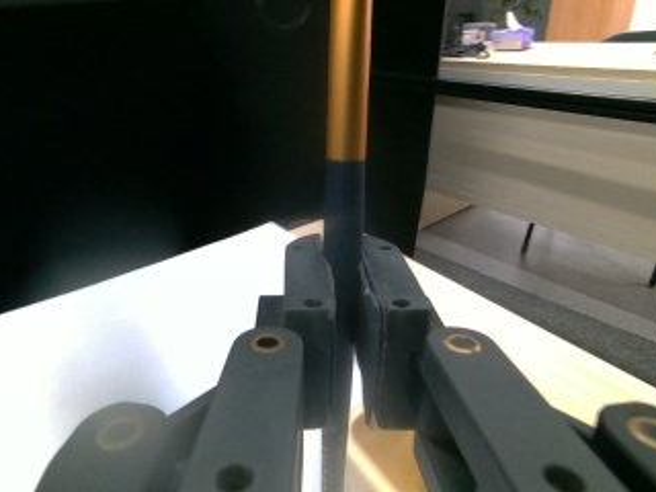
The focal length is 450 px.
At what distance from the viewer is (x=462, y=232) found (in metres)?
1.969

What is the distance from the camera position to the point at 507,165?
148.3 cm

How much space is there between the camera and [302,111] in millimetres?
974

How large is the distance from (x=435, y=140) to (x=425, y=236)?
450mm

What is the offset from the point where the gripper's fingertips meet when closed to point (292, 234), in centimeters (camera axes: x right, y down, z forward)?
(-5.0, -2.3, 48.2)

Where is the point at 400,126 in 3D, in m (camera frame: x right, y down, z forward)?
(0.194, -0.325, 1.218)

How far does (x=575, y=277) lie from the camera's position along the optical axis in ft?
5.342

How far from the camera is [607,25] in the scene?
3203 millimetres

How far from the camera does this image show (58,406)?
350 mm

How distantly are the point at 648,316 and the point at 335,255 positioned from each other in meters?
1.661

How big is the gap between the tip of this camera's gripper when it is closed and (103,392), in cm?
33.6

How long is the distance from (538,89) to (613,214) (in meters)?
0.541

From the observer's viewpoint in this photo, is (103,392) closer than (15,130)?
Yes

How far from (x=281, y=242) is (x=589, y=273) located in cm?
145.5

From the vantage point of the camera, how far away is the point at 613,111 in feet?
2.830

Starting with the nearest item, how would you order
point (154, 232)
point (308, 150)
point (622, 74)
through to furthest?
point (154, 232) → point (308, 150) → point (622, 74)

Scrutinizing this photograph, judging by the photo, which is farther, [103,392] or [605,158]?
[605,158]

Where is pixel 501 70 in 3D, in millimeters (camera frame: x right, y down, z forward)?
(507, -517, 1341)

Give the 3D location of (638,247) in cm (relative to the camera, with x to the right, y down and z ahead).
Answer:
(84.4, 0.3, 126.6)

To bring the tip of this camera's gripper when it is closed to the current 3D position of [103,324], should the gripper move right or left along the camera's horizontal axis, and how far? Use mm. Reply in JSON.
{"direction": "left", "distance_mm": 233}

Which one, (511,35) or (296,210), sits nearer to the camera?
(296,210)

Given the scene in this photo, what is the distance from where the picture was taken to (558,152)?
134.5 cm

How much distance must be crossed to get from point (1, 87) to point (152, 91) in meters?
0.240

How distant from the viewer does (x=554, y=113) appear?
4.319 ft

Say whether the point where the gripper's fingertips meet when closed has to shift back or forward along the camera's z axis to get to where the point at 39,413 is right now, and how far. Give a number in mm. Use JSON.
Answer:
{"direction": "forward", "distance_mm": 232}

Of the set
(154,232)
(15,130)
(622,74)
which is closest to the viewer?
(15,130)

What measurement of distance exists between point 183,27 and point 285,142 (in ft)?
0.996
